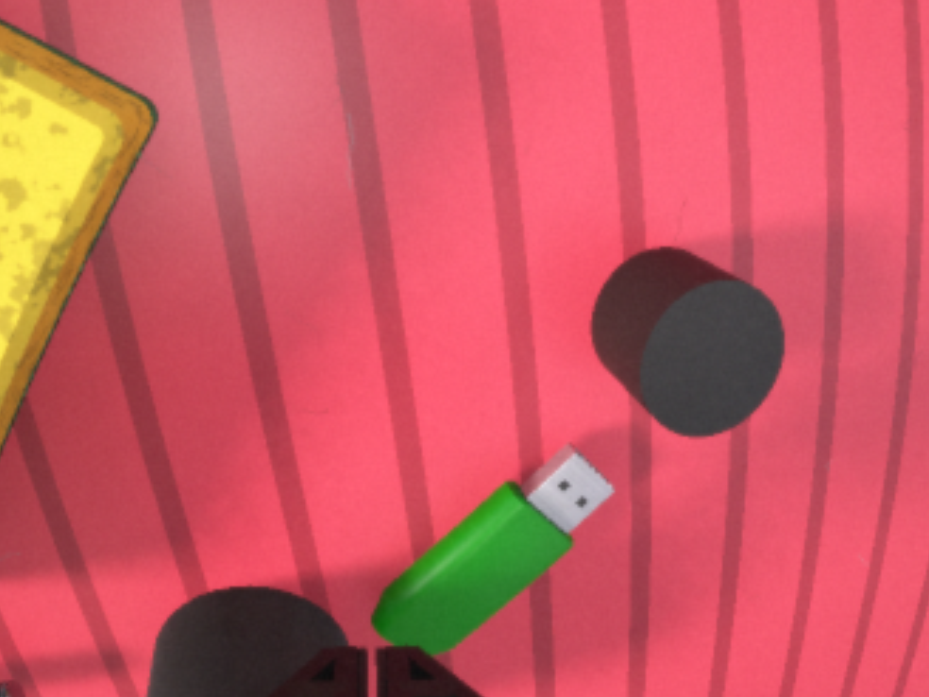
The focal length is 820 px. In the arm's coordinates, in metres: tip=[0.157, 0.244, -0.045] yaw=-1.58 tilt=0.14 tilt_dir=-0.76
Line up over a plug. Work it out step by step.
Plug: pixel (491, 556)
Going straight down, the gripper lands at: (348, 531)
Error right in the image ≈ 0.024 m
Error up in the image ≈ -0.002 m
Image right, in the arm's axes = (cos(yaw), sin(yaw)) = (cos(-1.58), sin(-1.58)) = (-0.009, -1.000)
Image up, in the arm's axes = (-sin(yaw), cos(yaw)) = (1.000, -0.009)
Move = error right × image right + error up × image up = 0.024 × (-0.009, -1.000) + (-0.002) × (1.000, -0.009) = (-0.002, -0.024) m
Target = tip + move = (0.157, 0.244) + (-0.002, -0.024) = (0.155, 0.220) m
Length of the move = √((-0.002)² + (-0.024)²) = 0.024 m
Lined up before the move (within 0.02 m)? 0.024 ≥ 0.02, so no
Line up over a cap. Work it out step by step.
Cap: pixel (686, 341)
Going straight down, the gripper lands at: (348, 531)
Error right in the image ≈ 0.050 m
Error up in the image ≈ 0.040 m
Image right, in the arm's axes = (cos(yaw), sin(yaw)) = (cos(-1.58), sin(-1.58)) = (-0.009, -1.000)
Image up, in the arm's axes = (-sin(yaw), cos(yaw)) = (1.000, -0.009)
Move = error right × image right + error up × image up = 0.050 × (-0.009, -1.000) + 0.040 × (1.000, -0.009) = (0.040, -0.050) m
Target = tip + move = (0.157, 0.244) + (0.040, -0.050) = (0.197, 0.194) m
Length of the move = √(0.040² + (-0.050)²) = 0.064 m
Lined up before the move (within 0.02 m)? 0.064 ≥ 0.02, so no
